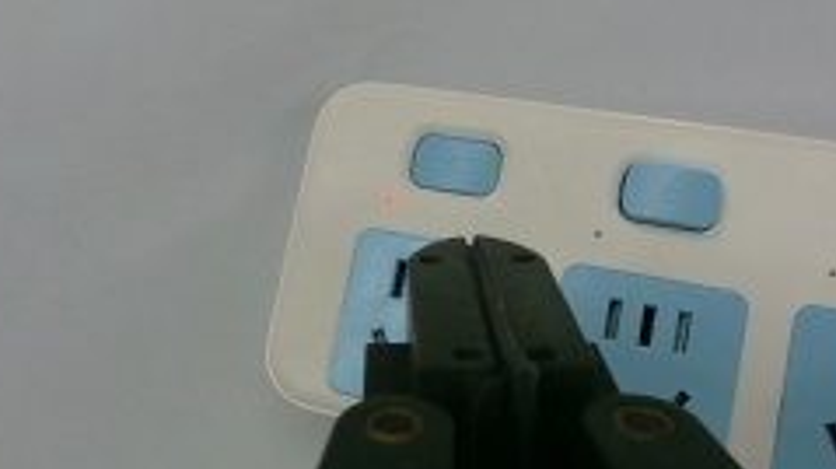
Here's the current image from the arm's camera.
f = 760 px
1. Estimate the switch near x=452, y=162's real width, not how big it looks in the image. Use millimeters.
12 millimeters
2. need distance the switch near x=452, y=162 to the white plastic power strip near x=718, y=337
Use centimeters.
6.1 centimeters
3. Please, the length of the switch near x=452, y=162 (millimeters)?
19 millimeters
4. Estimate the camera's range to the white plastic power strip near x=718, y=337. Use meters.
0.139 meters
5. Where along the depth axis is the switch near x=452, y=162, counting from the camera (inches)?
6.1 inches
